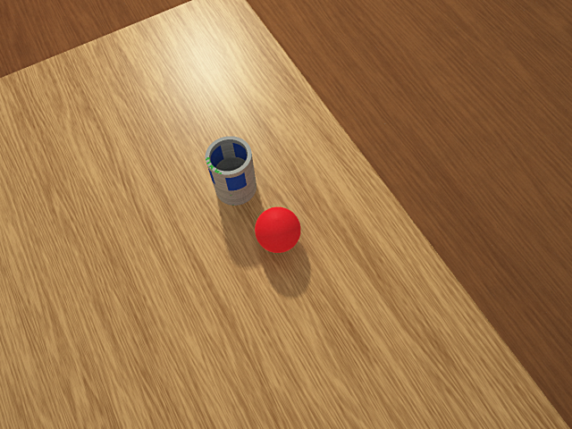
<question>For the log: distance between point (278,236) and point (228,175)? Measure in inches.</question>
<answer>3.6 in</answer>
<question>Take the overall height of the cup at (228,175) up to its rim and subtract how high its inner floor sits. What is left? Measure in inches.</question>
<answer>2.7 in</answer>
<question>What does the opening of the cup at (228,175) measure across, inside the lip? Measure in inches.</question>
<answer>1.8 in</answer>
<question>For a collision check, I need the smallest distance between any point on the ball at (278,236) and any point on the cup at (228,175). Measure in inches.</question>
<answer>1.6 in</answer>
